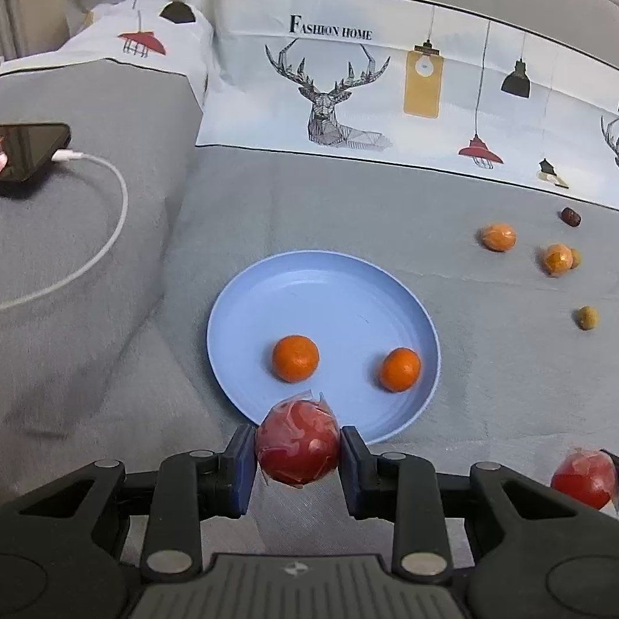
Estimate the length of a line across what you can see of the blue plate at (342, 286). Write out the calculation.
True span: about 20.1 cm
Edges: (208, 321), (441, 364)
Span in the image = sqrt((441 - 208)^2 + (364 - 321)^2) = 237 px
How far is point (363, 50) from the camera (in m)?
0.56
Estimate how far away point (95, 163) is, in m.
0.28
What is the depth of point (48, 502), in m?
0.08
